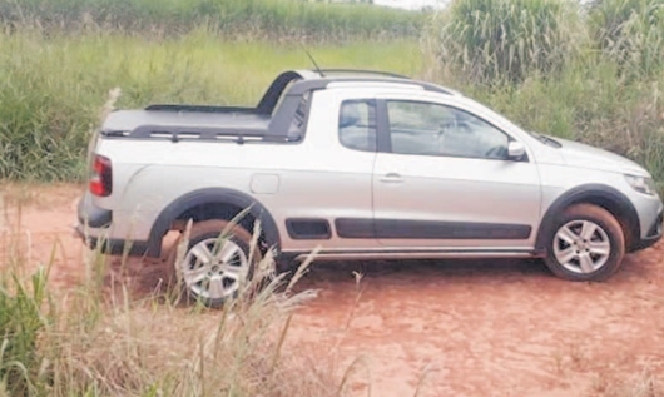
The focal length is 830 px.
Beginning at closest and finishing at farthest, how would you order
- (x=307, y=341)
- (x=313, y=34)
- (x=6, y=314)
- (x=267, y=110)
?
(x=6, y=314), (x=307, y=341), (x=267, y=110), (x=313, y=34)

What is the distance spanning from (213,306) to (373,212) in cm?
141

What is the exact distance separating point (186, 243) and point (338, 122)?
317cm

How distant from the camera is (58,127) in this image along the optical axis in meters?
9.91

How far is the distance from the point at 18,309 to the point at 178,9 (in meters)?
11.0

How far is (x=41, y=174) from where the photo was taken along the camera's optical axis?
9704 millimetres

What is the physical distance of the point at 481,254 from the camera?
6384mm

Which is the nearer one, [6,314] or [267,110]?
[6,314]

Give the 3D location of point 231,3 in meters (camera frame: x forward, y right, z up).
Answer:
(13.77, -1.67, 3.24)

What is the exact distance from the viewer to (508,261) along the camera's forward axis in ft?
23.9

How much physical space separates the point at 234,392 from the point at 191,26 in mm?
10966

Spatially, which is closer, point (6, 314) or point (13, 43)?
point (6, 314)

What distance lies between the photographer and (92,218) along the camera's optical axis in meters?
5.52

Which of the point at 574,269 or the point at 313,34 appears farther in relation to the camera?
the point at 313,34

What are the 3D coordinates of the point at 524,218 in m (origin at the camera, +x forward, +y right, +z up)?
(6.36, 1.48, -0.15)

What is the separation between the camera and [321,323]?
18.7 ft

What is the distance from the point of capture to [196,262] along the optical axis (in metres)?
5.79

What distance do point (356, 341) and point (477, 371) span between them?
842 mm

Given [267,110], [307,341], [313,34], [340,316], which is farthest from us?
[313,34]

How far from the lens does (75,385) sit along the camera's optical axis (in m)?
2.96

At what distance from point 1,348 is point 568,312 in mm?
4317

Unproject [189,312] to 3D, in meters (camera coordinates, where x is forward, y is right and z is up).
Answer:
(3.56, -0.61, -0.49)

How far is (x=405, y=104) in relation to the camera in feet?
20.7
